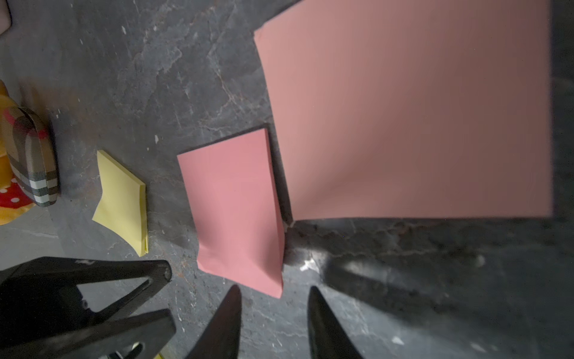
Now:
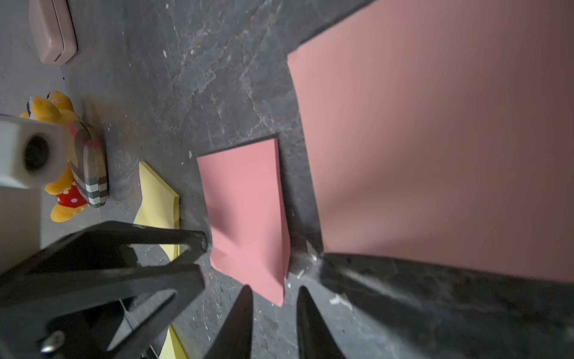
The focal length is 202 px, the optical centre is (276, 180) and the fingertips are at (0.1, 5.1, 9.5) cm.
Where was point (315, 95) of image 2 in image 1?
[281, 71]
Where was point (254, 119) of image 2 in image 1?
[223, 98]
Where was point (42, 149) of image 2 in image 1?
out of view
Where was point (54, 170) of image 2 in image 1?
out of view
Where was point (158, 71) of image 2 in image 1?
[117, 49]
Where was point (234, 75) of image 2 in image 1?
[202, 53]
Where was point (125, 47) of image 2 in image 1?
[75, 22]
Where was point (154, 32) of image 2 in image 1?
[110, 6]
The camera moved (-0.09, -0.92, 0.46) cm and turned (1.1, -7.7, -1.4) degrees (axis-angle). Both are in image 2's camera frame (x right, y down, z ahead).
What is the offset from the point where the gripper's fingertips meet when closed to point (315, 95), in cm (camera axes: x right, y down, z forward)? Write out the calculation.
Same point in image 1: (281, 71)
Lens distortion: small, but non-square pixels can throw off triangulation
Estimated depth ≈ 7.8 cm
Right of the camera ≈ 1.5 cm
Down from the camera ≈ -3.1 cm
From the fingertips = (right, down, depth) - fingertips = (1.5, -3.1, 7.8) - (0.1, 5.1, 9.5) = (1.4, -8.2, -1.7) cm
Is that point where the fingertips would close? no
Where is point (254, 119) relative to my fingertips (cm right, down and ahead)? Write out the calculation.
Same point in image 1: (223, 98)
Lens distortion: small
With the camera's turn undone = (223, 98) rotated by (-1.1, 7.7, 1.4) degrees = (253, 104)
Shift in y = 104 - 119 = -15 px
Pixels from centre = 104 - 180 = -76 px
Depth = (focal length * move down - pixels from centre * move ahead) / shift = (202 * (-0.92) - (-76) * 0.46) / (-15) = (-185.84 - (-34.96)) / (-15) = -150.88 / (-15) = 10.1 cm
Right of the camera ≈ -1.1 cm
Down from the camera ≈ -2.8 cm
From the fingertips = (right, down, depth) - fingertips = (-1.1, -2.8, 10.1) - (0.1, 5.1, 9.5) = (-1.2, -7.9, 0.6) cm
Is that point where the fingertips would close? no
